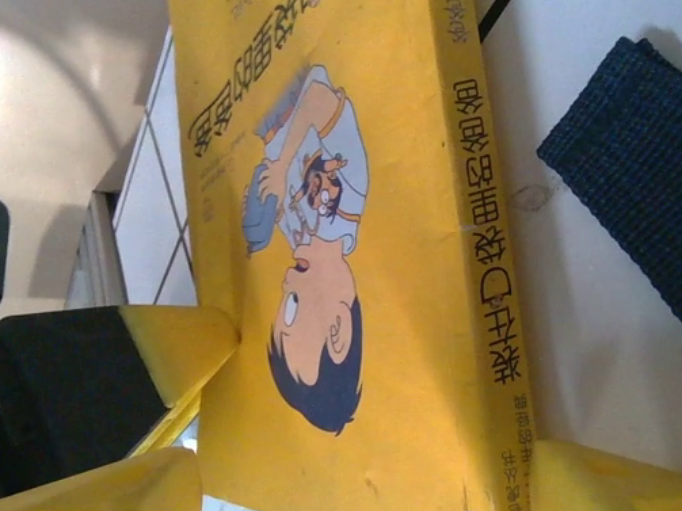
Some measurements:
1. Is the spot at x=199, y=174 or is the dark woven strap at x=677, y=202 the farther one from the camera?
The spot at x=199, y=174.
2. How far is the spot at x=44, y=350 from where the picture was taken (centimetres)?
15.7 centimetres.
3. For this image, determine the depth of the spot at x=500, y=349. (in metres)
0.100 metres.
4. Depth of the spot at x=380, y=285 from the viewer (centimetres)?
12.2 centimetres.
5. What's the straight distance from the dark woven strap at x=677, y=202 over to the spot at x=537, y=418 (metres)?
0.047 metres.
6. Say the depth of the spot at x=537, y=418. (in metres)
0.103 metres.
